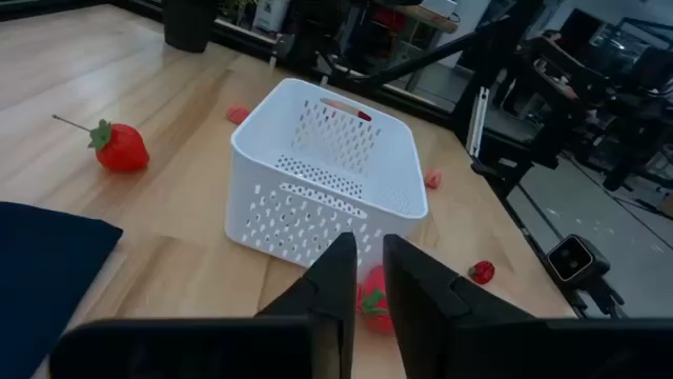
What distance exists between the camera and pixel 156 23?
25.41 inches

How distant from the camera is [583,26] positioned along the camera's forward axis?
424.8 centimetres

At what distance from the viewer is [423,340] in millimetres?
72

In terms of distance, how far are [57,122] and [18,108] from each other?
3.5 cm

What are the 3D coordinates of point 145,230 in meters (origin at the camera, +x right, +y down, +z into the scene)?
(-0.153, 0.030, 0.267)

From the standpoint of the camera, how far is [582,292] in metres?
0.401

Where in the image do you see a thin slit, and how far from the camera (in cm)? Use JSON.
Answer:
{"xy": [345, 108], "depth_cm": 40.6}

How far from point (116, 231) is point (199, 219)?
6.5 cm

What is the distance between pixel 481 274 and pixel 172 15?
0.585 metres

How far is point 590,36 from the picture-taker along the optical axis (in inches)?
166.99

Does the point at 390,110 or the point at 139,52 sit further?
the point at 390,110

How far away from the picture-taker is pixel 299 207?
0.250 m

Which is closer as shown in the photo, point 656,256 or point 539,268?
point 539,268

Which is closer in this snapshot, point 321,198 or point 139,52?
point 321,198

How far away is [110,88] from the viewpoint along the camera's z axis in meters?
0.404

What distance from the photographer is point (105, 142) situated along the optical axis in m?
0.280

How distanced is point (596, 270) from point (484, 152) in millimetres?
451

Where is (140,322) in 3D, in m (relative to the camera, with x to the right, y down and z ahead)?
(-0.021, 0.014, 0.035)
